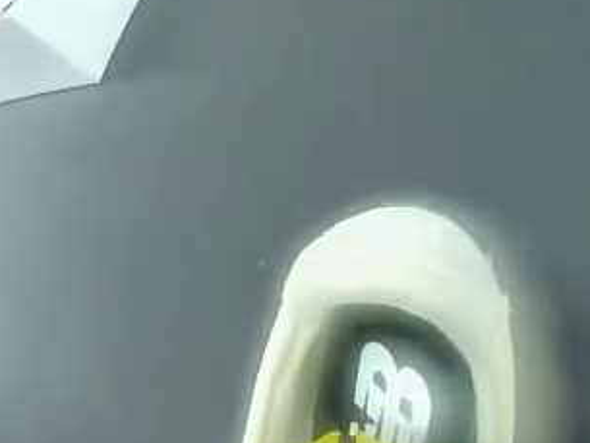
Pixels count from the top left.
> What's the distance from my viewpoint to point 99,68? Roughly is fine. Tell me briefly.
The distance between the lens and point 99,68 is 26 centimeters.
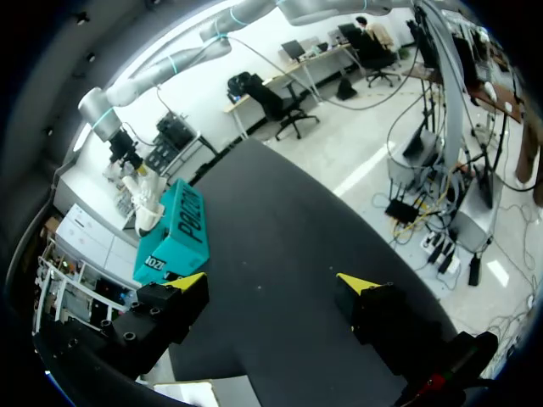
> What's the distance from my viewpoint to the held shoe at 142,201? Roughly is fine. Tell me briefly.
The distance between the lens and the held shoe at 142,201 is 43 centimeters.
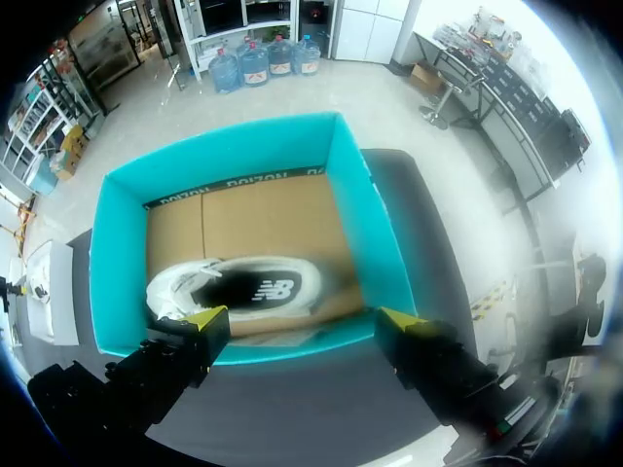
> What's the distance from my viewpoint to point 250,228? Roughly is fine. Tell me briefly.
The distance between the lens and point 250,228 is 35 centimeters.
